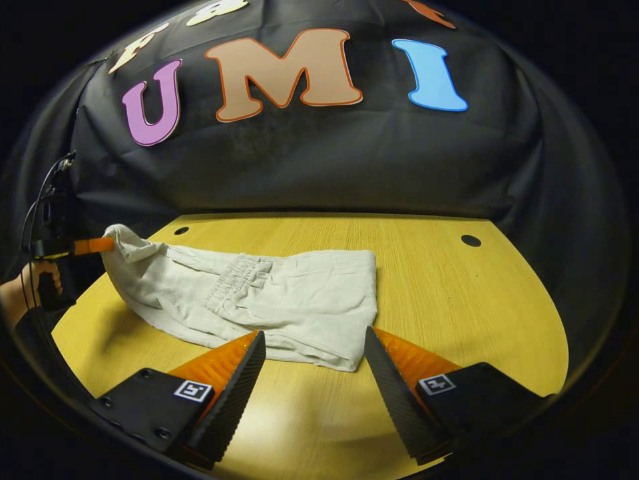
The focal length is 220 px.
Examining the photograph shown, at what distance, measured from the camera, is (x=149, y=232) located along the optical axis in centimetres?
74.4

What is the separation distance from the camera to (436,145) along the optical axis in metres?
0.431

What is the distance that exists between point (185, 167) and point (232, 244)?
358mm

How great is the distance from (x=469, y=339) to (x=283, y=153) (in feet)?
1.961

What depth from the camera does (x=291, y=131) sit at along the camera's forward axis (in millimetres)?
476

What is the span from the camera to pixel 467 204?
504 millimetres

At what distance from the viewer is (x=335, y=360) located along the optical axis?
0.703 feet

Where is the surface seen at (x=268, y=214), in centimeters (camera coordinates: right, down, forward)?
(-16.0, -9.2, 65.7)

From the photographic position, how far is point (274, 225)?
588 millimetres

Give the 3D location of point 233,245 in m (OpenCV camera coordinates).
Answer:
(-0.218, 0.015, 0.510)

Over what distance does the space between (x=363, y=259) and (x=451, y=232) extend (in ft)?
0.969

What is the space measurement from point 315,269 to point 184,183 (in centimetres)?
57.0

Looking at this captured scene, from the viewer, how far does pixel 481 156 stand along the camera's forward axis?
413mm

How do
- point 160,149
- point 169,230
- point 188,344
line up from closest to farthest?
point 188,344 < point 160,149 < point 169,230

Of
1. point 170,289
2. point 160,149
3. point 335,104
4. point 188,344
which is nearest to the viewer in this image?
point 188,344

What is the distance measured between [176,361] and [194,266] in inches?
9.52

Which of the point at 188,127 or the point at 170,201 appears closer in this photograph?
the point at 188,127

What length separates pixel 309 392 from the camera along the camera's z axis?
19.4 centimetres

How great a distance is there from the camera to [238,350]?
111 millimetres

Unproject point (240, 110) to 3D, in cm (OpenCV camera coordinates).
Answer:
(-19.9, -38.3, 43.0)

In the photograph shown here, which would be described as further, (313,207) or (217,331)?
(313,207)

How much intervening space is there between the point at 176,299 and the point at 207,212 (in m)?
0.474
